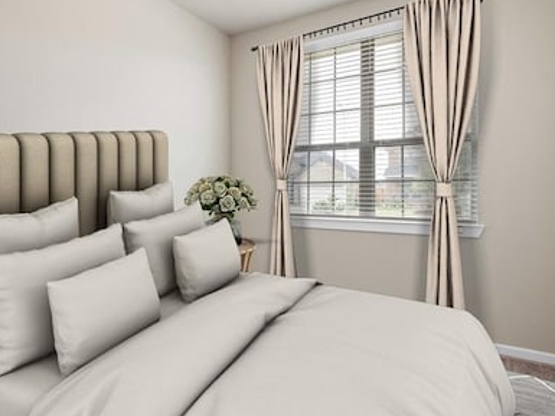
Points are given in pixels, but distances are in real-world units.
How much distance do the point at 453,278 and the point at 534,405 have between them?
0.90 metres

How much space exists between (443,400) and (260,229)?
2691 mm

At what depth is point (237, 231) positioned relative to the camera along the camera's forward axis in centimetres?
308

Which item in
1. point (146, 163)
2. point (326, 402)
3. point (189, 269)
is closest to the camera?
point (326, 402)

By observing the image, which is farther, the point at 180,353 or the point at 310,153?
the point at 310,153

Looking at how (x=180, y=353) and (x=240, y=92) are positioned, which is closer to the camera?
(x=180, y=353)

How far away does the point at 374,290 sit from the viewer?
10.8ft

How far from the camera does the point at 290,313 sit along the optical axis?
1.77 m

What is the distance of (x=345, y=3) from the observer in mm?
3200

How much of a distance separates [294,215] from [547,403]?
84.8 inches

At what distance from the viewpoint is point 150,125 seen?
2.90 metres

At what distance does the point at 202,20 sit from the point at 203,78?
52 centimetres

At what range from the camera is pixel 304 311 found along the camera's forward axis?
1.75 meters

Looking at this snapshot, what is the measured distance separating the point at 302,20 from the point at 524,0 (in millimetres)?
1670

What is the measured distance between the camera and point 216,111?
367cm

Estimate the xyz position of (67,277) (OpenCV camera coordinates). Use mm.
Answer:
(-845, 273, 1515)

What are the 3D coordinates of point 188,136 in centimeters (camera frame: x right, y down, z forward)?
(-79, -64, 331)

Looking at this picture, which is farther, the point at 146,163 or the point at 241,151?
the point at 241,151

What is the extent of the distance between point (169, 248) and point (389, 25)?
7.97ft

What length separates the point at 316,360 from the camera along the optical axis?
130 cm

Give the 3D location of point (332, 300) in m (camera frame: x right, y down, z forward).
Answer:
(0.25, 0.43, 1.90)

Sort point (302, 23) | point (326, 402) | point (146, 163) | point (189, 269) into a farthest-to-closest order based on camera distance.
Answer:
point (302, 23)
point (146, 163)
point (189, 269)
point (326, 402)

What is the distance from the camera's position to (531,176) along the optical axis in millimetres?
2700
